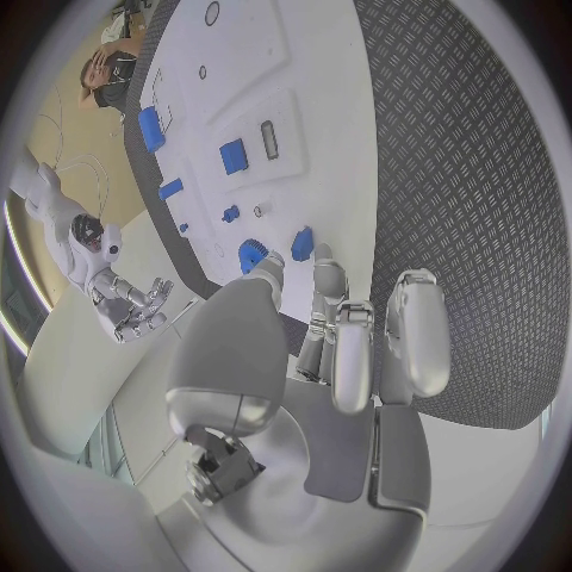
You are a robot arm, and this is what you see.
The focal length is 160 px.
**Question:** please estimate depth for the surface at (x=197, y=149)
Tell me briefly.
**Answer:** The depth of the surface at (x=197, y=149) is 15.5 centimetres.

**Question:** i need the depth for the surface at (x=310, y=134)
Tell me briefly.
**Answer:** The depth of the surface at (x=310, y=134) is 9.3 centimetres.

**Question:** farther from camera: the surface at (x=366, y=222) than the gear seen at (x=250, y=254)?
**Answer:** No.

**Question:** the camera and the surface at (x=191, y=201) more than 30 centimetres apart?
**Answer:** No.

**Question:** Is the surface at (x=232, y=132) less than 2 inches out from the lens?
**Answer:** No.

